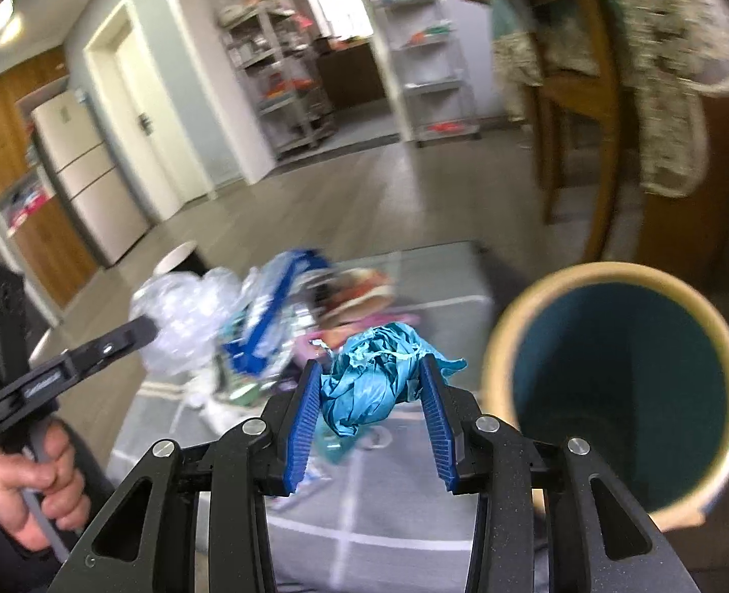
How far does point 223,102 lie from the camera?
166.8 centimetres

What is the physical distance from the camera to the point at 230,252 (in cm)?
126.0

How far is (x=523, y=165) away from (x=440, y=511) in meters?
1.185

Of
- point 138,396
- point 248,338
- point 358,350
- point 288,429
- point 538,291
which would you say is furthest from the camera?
point 138,396

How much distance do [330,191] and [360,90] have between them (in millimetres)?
2346

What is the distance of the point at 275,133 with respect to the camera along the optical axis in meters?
2.243

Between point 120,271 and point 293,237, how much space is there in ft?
6.035

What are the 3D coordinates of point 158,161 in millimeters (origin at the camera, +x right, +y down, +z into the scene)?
(-1956, -1249, 2278)

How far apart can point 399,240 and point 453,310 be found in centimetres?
59.0

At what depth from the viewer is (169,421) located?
326mm

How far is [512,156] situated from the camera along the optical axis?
1.089m

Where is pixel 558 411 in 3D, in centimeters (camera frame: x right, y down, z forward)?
(26.8, 16.1, 35.3)

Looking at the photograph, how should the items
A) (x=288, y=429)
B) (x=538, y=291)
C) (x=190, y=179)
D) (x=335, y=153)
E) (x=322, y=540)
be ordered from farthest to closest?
1. (x=190, y=179)
2. (x=335, y=153)
3. (x=538, y=291)
4. (x=322, y=540)
5. (x=288, y=429)

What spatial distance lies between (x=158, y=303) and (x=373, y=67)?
11.532 ft

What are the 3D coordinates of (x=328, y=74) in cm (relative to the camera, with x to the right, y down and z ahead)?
(-41.2, -243.0, 280.7)

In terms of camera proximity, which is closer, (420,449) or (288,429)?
(288,429)

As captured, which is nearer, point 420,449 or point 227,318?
point 227,318

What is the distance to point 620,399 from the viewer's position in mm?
301

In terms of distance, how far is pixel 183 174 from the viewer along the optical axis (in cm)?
239.4

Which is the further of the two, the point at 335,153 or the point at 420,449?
the point at 335,153

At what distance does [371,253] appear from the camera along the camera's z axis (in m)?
0.883

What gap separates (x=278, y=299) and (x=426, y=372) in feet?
0.769

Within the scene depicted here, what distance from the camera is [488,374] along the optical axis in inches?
8.81
